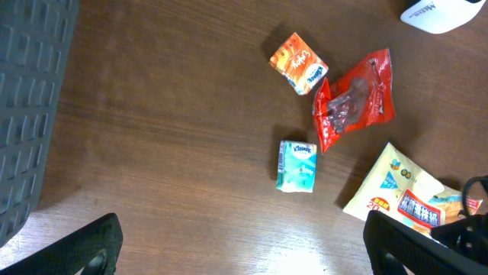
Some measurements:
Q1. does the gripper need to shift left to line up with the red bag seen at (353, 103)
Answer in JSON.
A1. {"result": false}

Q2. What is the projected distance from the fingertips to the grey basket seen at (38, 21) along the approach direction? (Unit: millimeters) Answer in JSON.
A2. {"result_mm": 190}

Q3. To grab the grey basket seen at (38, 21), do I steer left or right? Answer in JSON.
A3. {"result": "left"}

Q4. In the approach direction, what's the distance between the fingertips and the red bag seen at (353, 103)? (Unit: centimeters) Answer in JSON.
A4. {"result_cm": 27.8}

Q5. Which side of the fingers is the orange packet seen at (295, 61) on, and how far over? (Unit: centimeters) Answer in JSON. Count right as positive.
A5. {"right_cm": 7.2}

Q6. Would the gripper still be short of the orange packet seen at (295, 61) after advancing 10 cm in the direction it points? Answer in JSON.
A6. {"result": true}

